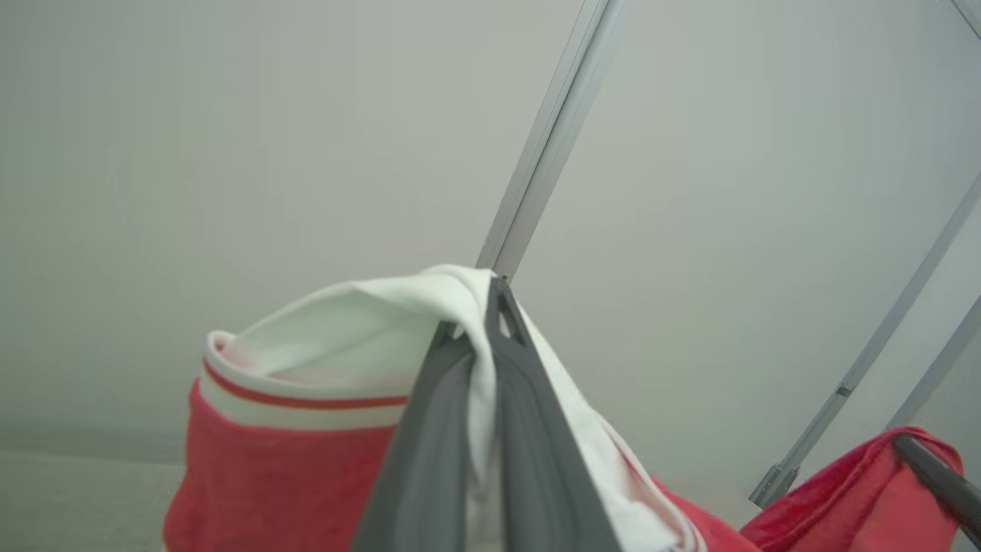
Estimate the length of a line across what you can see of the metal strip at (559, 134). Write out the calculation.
Actual size ≈ 6.4 cm
Edges: (533, 124), (574, 141)
Size in the image = sqrt((574 - 533)^2 + (141 - 124)^2) = 44 px
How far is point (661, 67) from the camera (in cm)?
52.6
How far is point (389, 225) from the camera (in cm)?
50.0
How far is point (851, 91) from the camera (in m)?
0.629
